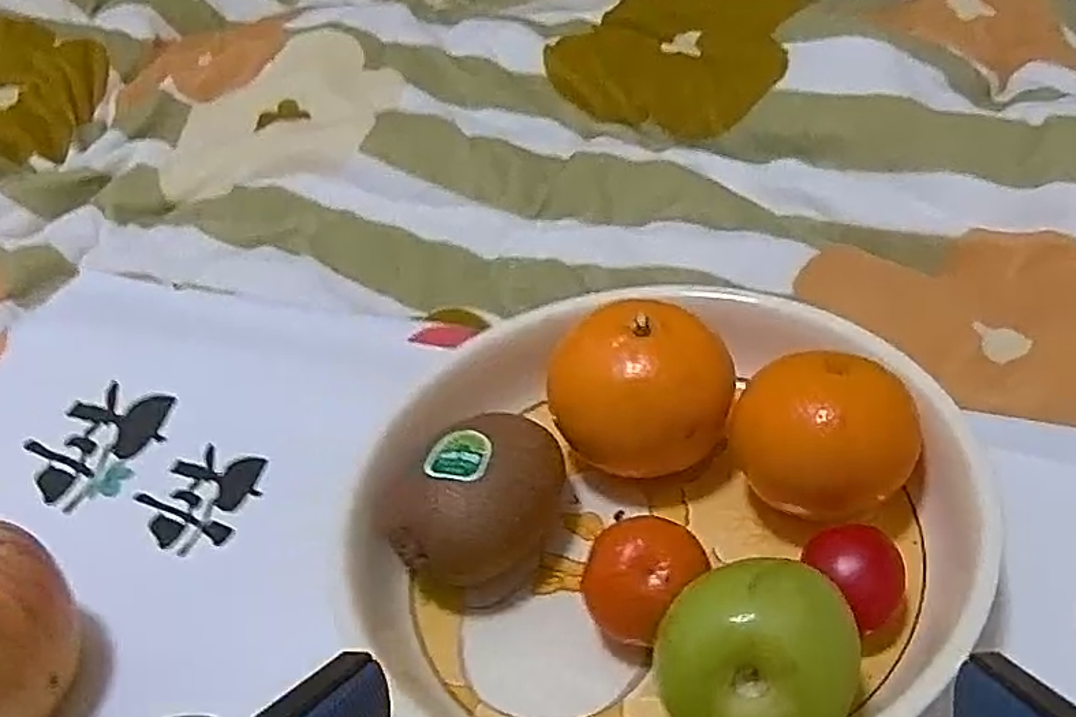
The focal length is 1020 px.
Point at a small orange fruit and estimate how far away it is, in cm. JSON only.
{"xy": [826, 433], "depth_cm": 29.8}
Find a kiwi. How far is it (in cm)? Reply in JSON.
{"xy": [478, 501], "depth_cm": 29.1}
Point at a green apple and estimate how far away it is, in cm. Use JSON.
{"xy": [758, 649], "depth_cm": 23.9}
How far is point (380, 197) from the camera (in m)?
0.825
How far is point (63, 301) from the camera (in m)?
0.459
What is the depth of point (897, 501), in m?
0.322
